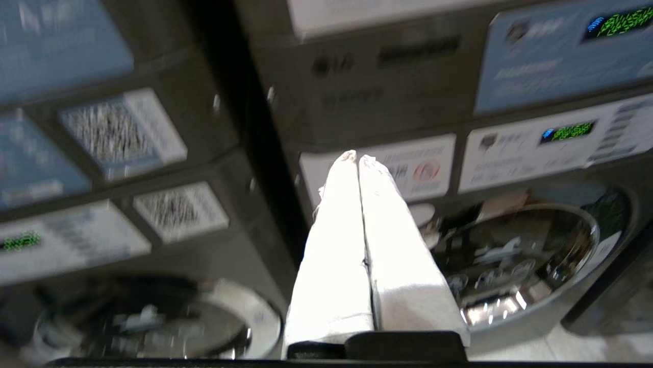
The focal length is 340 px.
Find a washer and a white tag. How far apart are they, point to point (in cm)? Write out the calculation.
Washer: at (148, 274), depth ≈ 53.9 cm
White tag: at (182, 211), depth ≈ 44.7 cm
Difference in the image plane ≈ 14.4 cm
Depth difference = 53.9 - 44.7 = 9.2 cm
Straight-line distance = sqrt(difference in the image plane^2 + depth difference^2) = sqrt(14.4^2 + 9.2^2) = 17.1 cm
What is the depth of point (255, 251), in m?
0.543
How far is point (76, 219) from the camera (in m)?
0.420
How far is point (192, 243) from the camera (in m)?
0.496
